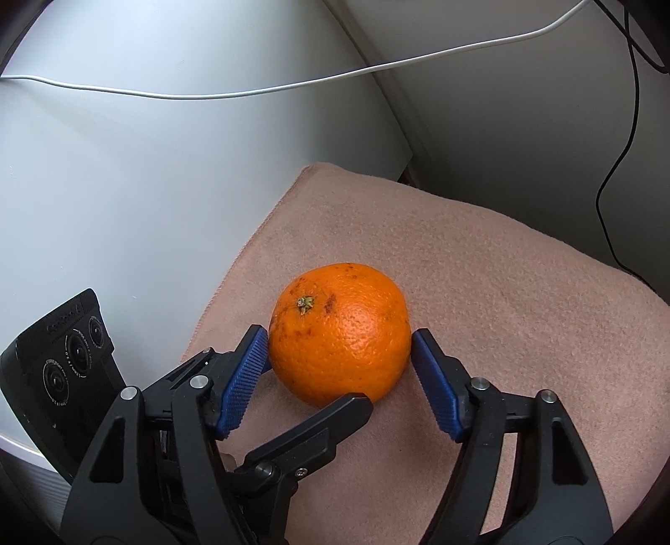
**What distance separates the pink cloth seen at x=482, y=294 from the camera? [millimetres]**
118

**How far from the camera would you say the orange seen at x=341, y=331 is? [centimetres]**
10.1

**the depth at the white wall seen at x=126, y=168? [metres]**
0.130

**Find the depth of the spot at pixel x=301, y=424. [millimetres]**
83

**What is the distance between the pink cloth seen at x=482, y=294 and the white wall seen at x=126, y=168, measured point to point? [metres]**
0.243

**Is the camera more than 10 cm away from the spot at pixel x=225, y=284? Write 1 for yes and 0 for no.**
1

